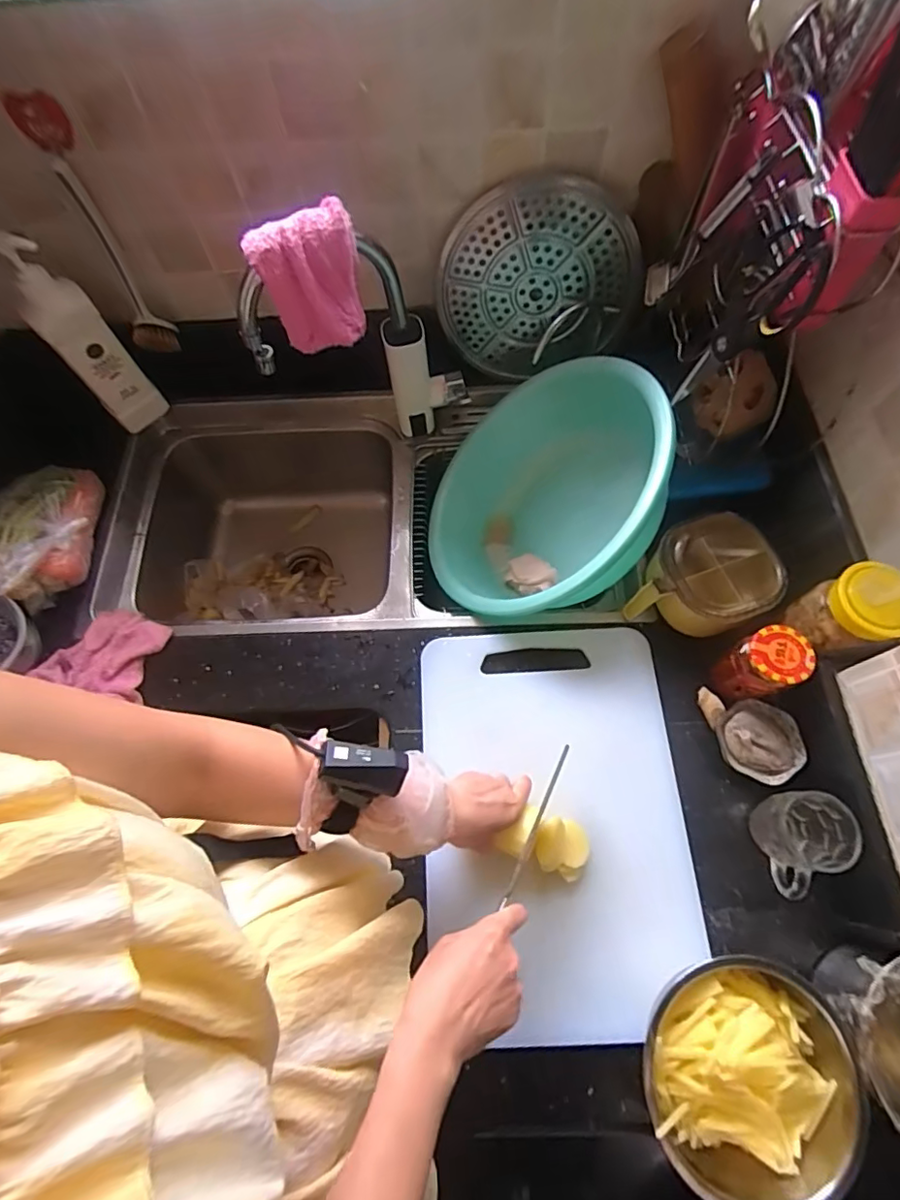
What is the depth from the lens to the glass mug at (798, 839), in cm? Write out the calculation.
Edges: (760, 802), (806, 895)
Real size parallel to the image plane ≈ 11.0 cm
Size in pixels = √((806 − 760)² + (895 − 802)²) = 104 px
Focal length ≈ 540 px
Distance = focal length × real size / size in pixels = 540 × 11.0 / 104 = 57.1 cm
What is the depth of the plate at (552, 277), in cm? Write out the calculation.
Edges: (530, 172), (530, 377)
Real size parallel to the image plane ≈ 29.2 cm
Size in pixels = 377 − 172 = 205 px
Distance = focal length × real size / size in pixels = 540 × 29.2 / 205 = 76.9 cm
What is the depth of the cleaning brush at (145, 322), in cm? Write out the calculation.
Edges: (52, 158), (178, 352)
Real size parallel to the image plane ≈ 30.6 cm
Size in pixels = √((178 − 52)² + (352 − 158)²) = 231 px
Distance = focal length × real size / size in pixels = 540 × 30.6 / 231 = 71.5 cm
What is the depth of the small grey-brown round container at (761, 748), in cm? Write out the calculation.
Edges: (718, 743), (804, 743)
Real size parallel to the image plane ≈ 10.2 cm
Size in pixels = 804 − 718 = 86 px
Distance = focal length × real size / size in pixels = 540 × 10.2 / 86 = 64.0 cm
